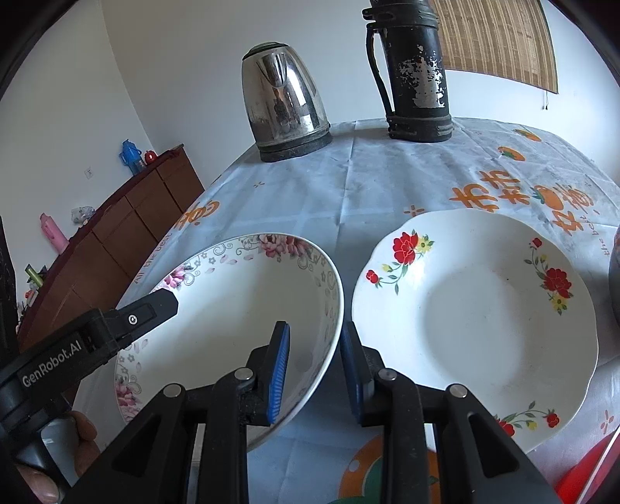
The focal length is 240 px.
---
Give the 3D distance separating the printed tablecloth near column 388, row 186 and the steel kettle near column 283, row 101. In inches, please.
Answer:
Roughly 10.6 inches.
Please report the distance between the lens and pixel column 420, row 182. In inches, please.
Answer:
Depth: 10.1 inches.
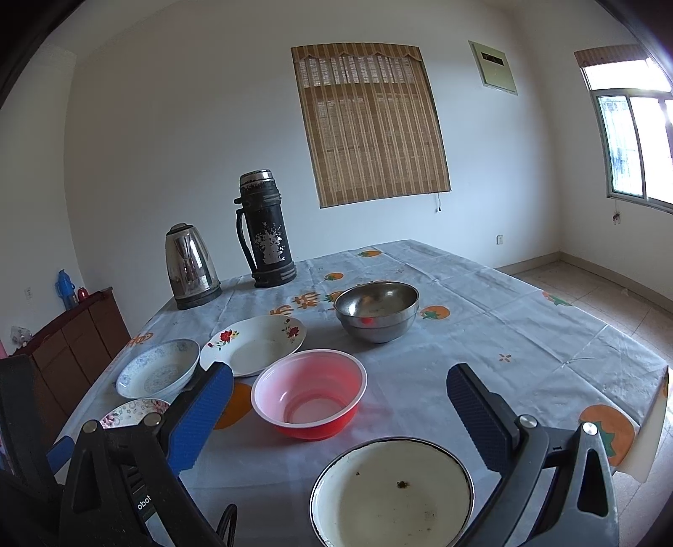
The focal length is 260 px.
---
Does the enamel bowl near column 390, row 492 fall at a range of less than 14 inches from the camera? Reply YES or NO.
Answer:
YES
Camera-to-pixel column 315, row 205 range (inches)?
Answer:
Around 76.1 inches.
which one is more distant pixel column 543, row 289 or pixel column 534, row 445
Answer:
Pixel column 543, row 289 is further away.
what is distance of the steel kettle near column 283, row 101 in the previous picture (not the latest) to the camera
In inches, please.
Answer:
It's about 14.1 inches away.
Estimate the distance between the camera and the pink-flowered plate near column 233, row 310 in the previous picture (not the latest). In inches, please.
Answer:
Looks like 7.0 inches.
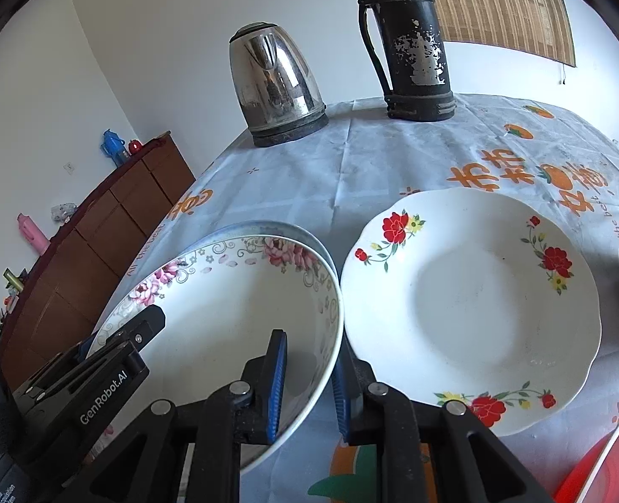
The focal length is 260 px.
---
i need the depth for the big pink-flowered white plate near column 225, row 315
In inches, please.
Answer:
That's 6.6 inches.
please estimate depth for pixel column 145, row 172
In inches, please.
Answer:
The depth is 67.7 inches.
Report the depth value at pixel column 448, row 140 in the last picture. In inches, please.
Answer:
It's about 12.0 inches away.
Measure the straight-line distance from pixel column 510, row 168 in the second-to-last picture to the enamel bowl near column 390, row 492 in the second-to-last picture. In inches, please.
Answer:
116.6 inches
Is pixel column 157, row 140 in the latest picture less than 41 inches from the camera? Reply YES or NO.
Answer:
NO
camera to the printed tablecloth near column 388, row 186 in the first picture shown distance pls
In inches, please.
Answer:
I'd estimate 10.5 inches.
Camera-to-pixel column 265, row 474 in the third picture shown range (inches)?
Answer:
Close to 4.1 inches.
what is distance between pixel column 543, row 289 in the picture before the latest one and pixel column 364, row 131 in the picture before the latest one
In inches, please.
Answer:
Close to 88.5 inches.
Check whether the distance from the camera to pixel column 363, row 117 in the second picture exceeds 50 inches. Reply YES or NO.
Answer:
YES
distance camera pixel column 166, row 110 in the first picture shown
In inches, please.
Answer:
Estimated at 61.5 inches.
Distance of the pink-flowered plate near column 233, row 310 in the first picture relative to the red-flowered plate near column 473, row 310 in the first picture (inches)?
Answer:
Somewhere around 7.0 inches.
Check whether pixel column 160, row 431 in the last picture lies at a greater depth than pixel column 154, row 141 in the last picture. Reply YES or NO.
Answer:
NO
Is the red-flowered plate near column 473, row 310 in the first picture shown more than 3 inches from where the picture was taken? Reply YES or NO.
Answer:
YES
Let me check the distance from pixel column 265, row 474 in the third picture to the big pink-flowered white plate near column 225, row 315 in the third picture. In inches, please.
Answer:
Straight line: 4.3 inches.
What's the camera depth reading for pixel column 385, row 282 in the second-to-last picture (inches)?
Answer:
It's about 17.3 inches away.
